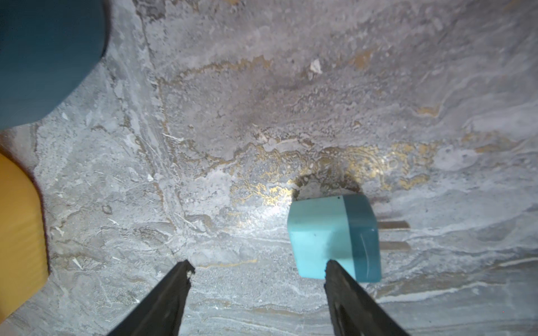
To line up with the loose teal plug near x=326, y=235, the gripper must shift right.
